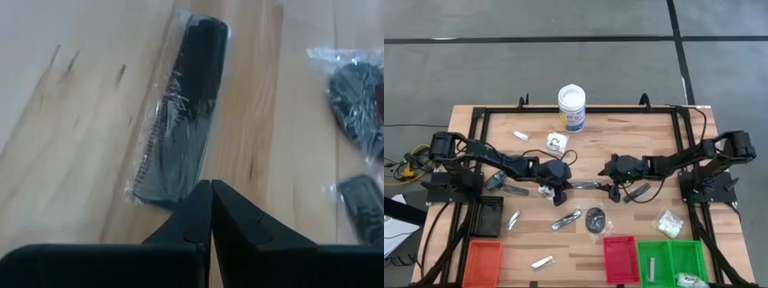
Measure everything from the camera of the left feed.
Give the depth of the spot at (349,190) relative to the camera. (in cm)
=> 15 centimetres.
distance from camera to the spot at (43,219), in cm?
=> 11 centimetres.
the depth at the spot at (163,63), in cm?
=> 15 centimetres.
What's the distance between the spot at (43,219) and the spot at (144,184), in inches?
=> 2 inches.
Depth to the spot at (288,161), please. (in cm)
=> 15 centimetres.
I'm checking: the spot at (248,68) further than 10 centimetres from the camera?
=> Yes.
